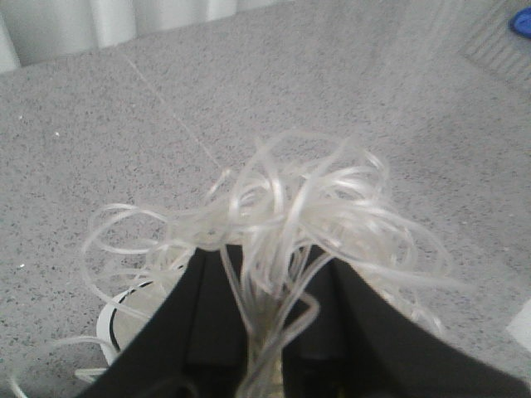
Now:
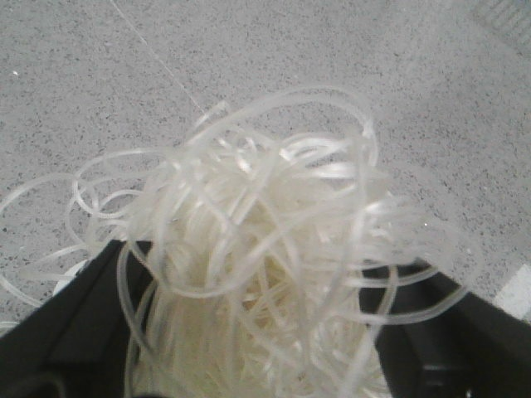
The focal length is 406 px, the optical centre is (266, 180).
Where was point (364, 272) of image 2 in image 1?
moved
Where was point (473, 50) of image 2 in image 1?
[452, 98]
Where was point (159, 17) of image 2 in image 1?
[176, 80]
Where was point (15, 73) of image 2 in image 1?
[57, 134]
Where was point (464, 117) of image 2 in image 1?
[444, 158]
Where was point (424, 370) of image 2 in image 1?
on the gripper
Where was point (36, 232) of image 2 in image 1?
[79, 270]
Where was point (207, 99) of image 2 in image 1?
[218, 150]
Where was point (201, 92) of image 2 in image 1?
[213, 144]
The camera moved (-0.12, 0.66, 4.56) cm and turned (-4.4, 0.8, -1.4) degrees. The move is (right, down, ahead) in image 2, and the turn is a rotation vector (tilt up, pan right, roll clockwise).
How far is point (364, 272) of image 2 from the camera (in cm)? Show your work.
Same point in image 1: it moved, so can't triangulate
Estimated depth ≈ 10.5 cm
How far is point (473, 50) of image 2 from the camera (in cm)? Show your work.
Same point in image 1: (452, 98)
Lens distortion: small
With the camera's turn undone = (452, 98) rotated by (4.4, -0.8, 1.4) degrees = (451, 70)
Disparity in x = 451 - 473 = -22 px
Pixels from centre = 451 - 266 = 185 px
Depth = (focal length * move right - pixels from centre * move ahead) / disparity = (406 * (-0.12) - 185 * 4.56) / (-22) = (-48.72 - 843.6) / (-22) = -892.32 / (-22) = 40.6 cm
